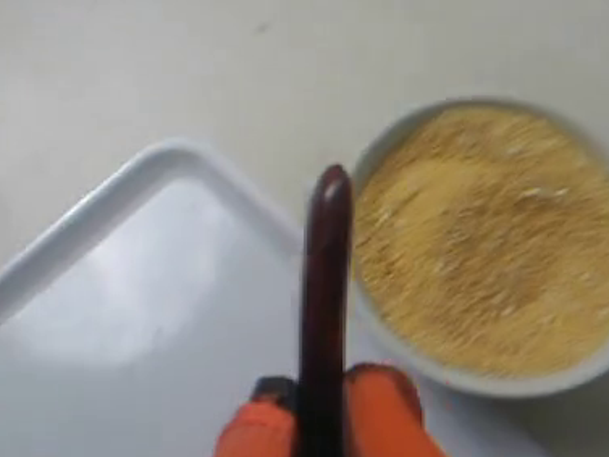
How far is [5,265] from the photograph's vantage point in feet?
1.235

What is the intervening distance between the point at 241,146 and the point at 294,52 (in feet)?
0.191

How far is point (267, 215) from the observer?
37.2 cm

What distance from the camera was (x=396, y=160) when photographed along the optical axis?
12.88 inches

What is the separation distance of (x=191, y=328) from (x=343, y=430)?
0.884 feet

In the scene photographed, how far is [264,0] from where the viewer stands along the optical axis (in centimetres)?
42.3

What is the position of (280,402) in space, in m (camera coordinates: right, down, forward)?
(-0.003, 0.023, 0.106)

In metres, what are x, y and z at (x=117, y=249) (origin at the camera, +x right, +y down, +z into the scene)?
(-0.089, 0.010, 0.380)

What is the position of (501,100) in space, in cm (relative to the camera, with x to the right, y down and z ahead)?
(8.1, -5.3, 32.7)

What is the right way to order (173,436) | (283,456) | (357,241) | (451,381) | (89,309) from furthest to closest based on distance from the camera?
(89,309), (173,436), (357,241), (451,381), (283,456)

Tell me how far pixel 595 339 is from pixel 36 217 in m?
0.262

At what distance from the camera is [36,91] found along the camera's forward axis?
0.418m

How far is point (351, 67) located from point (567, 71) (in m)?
0.105

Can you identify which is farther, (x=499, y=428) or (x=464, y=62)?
(x=464, y=62)

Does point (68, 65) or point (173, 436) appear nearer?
point (173, 436)

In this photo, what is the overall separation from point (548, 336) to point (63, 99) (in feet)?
0.879

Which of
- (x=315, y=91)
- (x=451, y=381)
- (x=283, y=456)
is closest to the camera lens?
(x=283, y=456)

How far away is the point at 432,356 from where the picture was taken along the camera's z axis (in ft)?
0.982

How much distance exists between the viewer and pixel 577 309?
0.298m

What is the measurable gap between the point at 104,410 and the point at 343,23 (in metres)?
0.223

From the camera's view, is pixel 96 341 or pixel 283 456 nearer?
pixel 283 456

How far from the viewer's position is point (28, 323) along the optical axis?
14.66 inches

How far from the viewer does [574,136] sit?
12.62 inches
